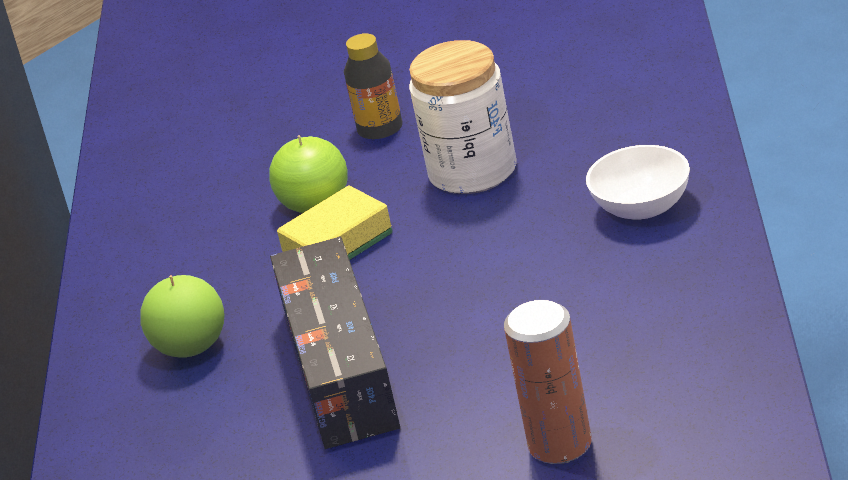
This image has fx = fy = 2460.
The box at (x=335, y=343) sits 2.08 m from the camera.
The sponge at (x=339, y=220) sits 2.30 m from the camera.
The bottle at (x=371, y=89) sits 2.44 m from the camera.
The jar at (x=462, y=117) sits 2.30 m from the camera.
Pixel (x=587, y=438) sits 2.00 m from the camera.
